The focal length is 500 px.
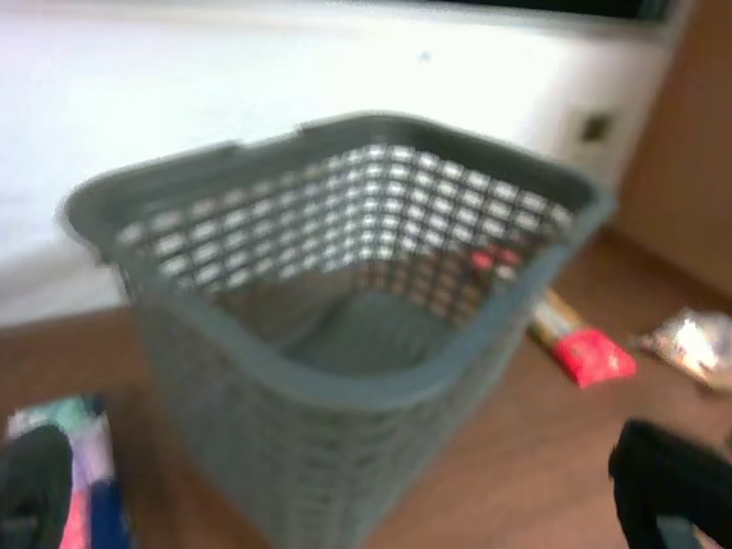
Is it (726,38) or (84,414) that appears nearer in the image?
(84,414)

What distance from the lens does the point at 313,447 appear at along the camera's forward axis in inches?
10.91

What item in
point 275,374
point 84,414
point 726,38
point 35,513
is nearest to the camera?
point 35,513

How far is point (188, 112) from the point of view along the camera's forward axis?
576 mm

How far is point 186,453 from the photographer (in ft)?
1.644

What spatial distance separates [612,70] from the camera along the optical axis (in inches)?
34.45

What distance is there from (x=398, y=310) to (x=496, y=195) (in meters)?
0.213

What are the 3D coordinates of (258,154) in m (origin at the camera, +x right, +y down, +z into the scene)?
(-0.102, -0.114, 0.470)

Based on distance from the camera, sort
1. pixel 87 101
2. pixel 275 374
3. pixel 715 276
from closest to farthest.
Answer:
pixel 275 374
pixel 87 101
pixel 715 276

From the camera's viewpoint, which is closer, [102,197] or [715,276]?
[102,197]

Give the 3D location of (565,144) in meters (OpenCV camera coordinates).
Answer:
(0.370, -0.242, 0.920)

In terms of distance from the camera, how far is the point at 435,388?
0.237m

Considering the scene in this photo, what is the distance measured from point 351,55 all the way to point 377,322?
0.348m

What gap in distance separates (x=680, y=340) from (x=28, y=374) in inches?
33.62

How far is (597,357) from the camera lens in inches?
26.42

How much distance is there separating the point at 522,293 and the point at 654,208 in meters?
0.876

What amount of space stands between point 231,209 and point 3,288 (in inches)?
13.46

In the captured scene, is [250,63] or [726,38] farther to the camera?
[726,38]

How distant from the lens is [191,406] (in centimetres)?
37.3

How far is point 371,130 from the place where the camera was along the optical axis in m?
0.594

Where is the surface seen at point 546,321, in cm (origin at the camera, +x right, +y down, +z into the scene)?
(26.5, 6.8, 72.8)

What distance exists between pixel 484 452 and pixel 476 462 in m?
0.019

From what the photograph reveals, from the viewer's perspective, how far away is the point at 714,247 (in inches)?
36.68
